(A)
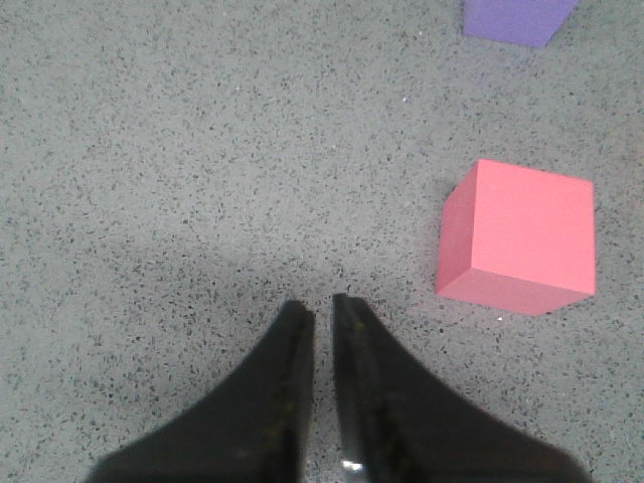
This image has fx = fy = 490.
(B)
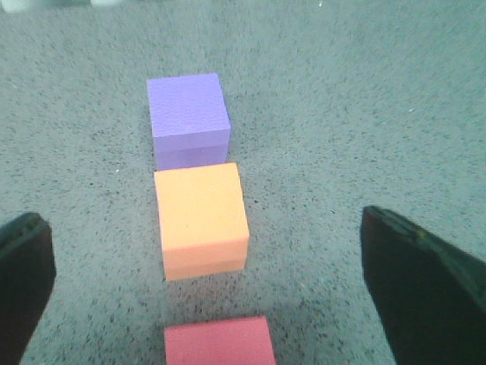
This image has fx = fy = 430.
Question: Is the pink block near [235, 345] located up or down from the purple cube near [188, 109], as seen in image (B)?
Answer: down

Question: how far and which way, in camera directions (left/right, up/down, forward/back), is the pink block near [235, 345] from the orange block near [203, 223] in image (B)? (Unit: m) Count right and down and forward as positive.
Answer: (0.018, 0.058, -0.042)

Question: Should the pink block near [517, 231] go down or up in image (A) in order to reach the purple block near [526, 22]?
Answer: up

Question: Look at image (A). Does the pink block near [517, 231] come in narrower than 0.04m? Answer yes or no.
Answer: no

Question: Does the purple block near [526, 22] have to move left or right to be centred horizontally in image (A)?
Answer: left

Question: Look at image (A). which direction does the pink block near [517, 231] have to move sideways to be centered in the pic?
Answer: left

